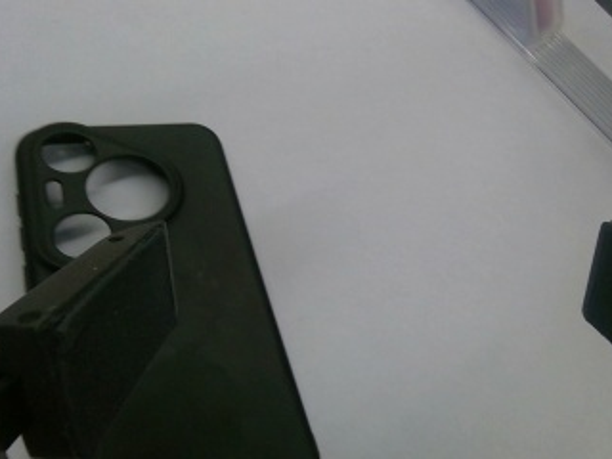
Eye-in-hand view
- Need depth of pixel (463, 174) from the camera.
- 25.0 cm
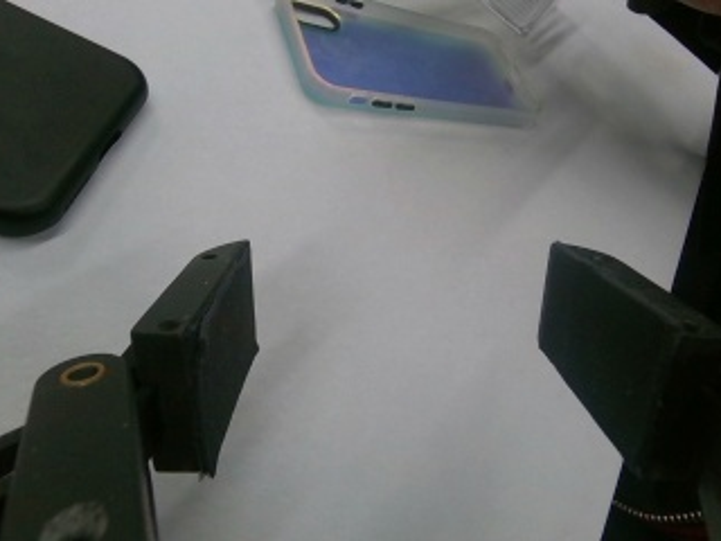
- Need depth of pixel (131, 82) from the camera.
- 16.5 cm
